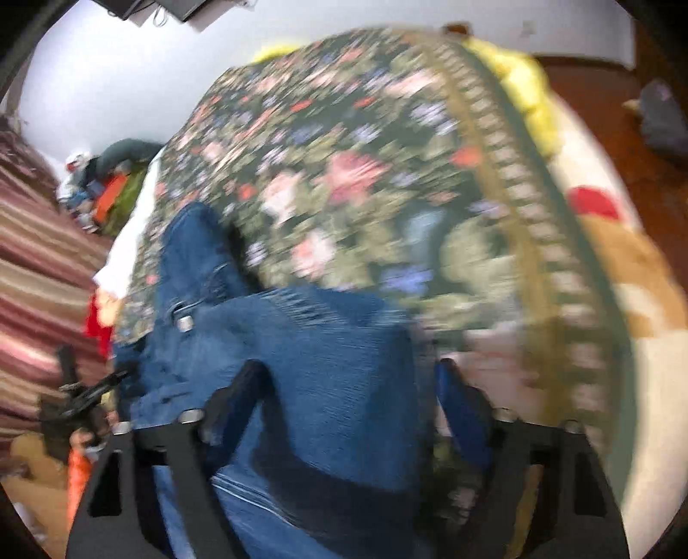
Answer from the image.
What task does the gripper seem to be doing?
Handling or folding clothing
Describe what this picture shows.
A two-jawed gripper is over a blue denim garment lying on a dark green floral cover, with a striped fabric and a pile of colourful items to the left and a reddish-brown floor at the upper right.
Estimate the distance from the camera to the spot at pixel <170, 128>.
approximately 1098 mm
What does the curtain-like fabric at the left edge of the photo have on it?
It has stripes in reddish, brown and pale tones.
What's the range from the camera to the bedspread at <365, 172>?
approximately 178 mm
